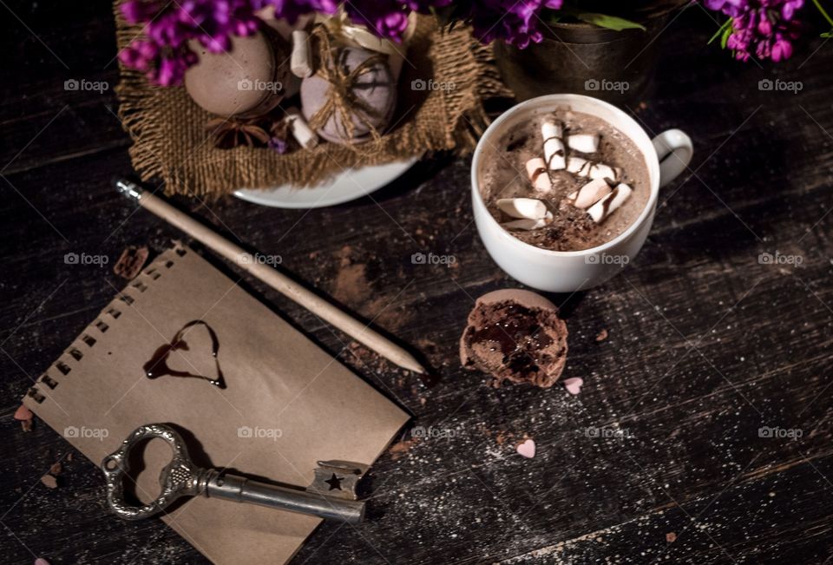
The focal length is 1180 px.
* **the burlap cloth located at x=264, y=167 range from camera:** 62.4 cm
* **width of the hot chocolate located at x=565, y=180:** 8.0 cm
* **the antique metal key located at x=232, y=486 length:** 13.2 cm
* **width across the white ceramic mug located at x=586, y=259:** 10.9 cm
